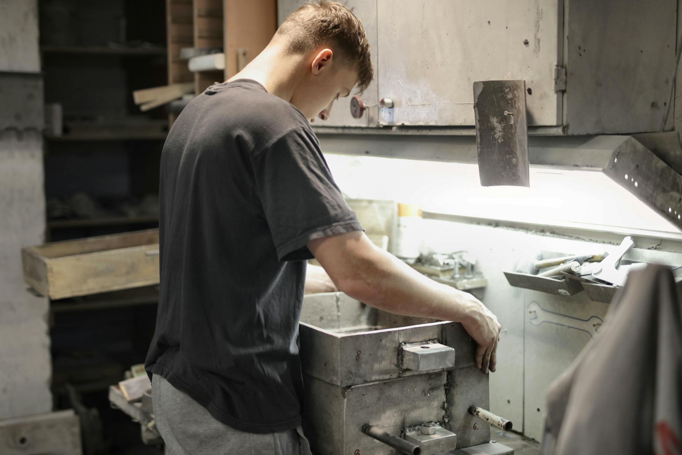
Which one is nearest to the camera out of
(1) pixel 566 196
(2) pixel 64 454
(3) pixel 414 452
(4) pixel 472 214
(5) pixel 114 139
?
(3) pixel 414 452

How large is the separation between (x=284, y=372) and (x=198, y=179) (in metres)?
0.39

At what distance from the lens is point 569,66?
4.44ft

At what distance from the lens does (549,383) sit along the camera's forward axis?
183cm

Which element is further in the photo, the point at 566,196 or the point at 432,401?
the point at 566,196

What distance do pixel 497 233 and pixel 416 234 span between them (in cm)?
31

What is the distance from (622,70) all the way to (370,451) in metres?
0.91

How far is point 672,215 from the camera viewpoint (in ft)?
4.65

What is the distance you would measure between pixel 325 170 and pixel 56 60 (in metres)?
3.28

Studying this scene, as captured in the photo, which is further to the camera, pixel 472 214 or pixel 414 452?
pixel 472 214

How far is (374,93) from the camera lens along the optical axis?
6.23 ft

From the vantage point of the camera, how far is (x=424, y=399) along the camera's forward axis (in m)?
1.37

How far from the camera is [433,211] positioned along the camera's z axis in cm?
222

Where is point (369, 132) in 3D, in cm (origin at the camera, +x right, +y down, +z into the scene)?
(8, -27, 197)

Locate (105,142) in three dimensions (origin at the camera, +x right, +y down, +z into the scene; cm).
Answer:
(-139, -50, 413)

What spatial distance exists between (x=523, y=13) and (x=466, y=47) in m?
0.17

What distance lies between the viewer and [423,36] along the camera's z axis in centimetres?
169

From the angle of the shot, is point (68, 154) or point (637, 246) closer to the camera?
point (637, 246)

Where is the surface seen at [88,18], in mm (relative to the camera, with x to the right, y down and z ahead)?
(-1450, -1201, 4012)

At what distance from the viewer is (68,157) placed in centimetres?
405

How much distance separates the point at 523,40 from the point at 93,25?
3265 mm

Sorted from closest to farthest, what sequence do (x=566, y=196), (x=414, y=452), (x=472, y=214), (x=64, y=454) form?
(x=414, y=452)
(x=566, y=196)
(x=472, y=214)
(x=64, y=454)

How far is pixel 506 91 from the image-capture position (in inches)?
56.7
